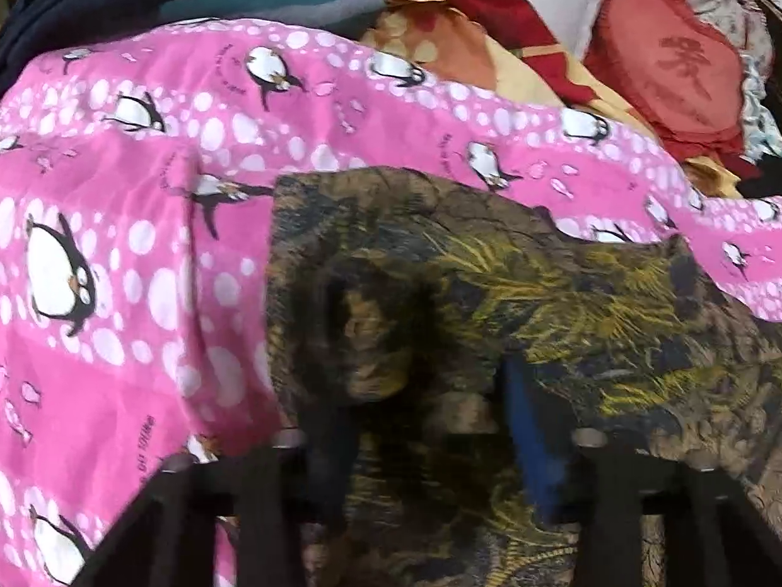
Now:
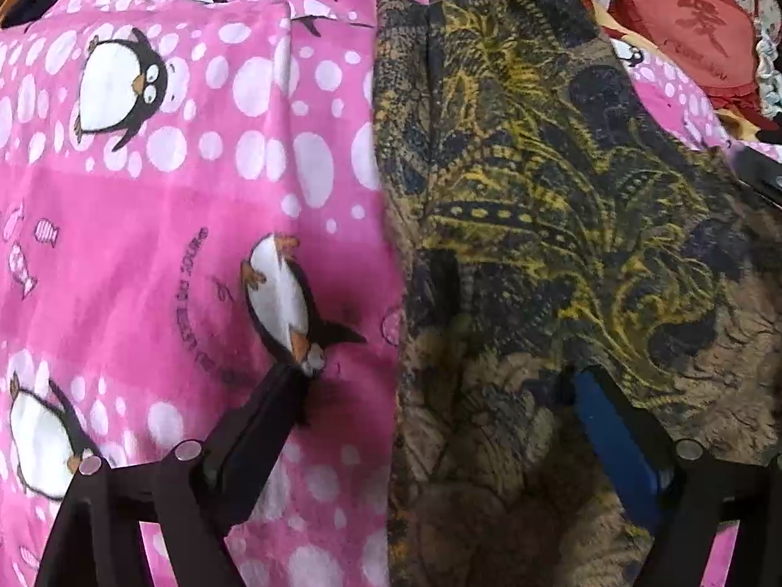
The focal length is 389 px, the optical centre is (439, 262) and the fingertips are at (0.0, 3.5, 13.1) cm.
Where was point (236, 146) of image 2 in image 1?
[161, 353]
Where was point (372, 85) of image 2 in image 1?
[265, 304]
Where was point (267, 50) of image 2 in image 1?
[171, 261]
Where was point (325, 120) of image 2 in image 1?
[228, 334]
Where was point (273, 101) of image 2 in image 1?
[181, 321]
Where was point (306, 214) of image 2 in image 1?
[223, 415]
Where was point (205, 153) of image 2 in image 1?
[138, 356]
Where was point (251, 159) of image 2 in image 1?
[174, 368]
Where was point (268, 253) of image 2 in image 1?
[198, 446]
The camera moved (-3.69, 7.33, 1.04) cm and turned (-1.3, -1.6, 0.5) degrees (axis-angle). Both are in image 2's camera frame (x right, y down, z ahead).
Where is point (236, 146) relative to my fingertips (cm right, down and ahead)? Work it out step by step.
Same point in image 1: (161, 353)
Lens distortion: too large to triangulate
Estimated depth ≈ 11.3 cm
Right of the camera ≈ -6.8 cm
Down from the camera ≈ -3.9 cm
From the fingertips = (right, down, depth) - fingertips = (-6.8, -3.9, 11.3) - (0.0, 3.5, 13.1) = (-6.8, -7.4, -1.8) cm
Between the fingers? no
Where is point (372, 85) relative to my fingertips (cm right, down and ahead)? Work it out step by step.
Same point in image 1: (265, 304)
Lens distortion: too large to triangulate
Estimated depth ≈ 12.4 cm
Right of the camera ≈ -2.3 cm
Down from the camera ≈ -6.1 cm
From the fingertips = (right, down, depth) - fingertips = (-2.3, -6.1, 12.4) - (0.0, 3.5, 13.1) = (-2.3, -9.6, -0.7) cm
Between the fingers? no
